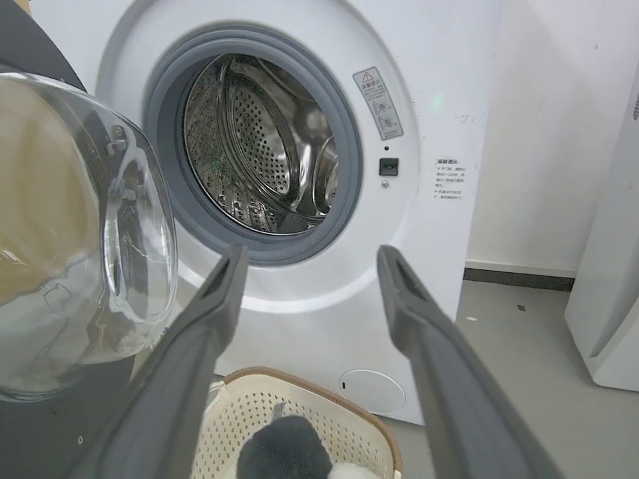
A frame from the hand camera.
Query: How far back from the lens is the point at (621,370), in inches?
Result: 23.5 in, roughly.
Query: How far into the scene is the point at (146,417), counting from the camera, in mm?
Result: About 59 mm.
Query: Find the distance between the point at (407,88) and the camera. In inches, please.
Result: That's 13.1 in.
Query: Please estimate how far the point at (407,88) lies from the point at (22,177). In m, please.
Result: Roughly 0.347 m.
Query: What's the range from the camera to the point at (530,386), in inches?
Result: 25.9 in.
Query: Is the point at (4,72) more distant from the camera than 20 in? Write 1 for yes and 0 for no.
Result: 0
